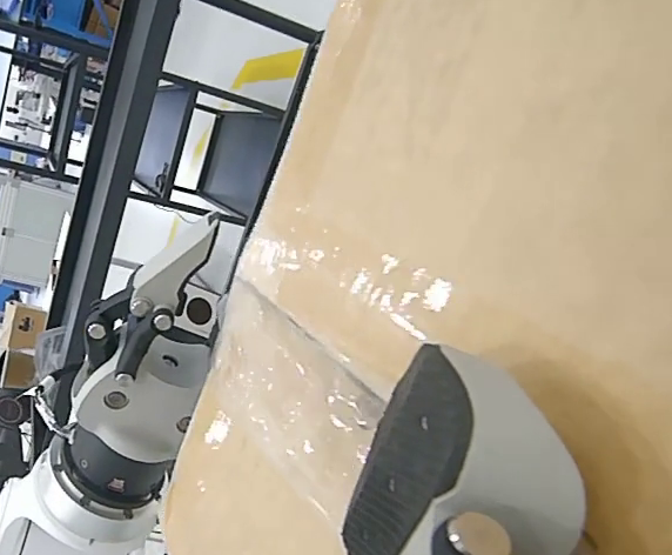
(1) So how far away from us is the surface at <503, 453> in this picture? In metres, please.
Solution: The depth is 0.089 m.
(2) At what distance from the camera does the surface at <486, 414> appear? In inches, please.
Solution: It's roughly 3.7 in from the lens.
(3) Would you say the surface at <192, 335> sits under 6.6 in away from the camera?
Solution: no
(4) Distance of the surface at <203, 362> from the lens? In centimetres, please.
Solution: Close to 24.9 cm.
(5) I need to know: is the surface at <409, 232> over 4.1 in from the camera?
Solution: yes
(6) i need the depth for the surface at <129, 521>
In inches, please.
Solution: Depth: 10.2 in.
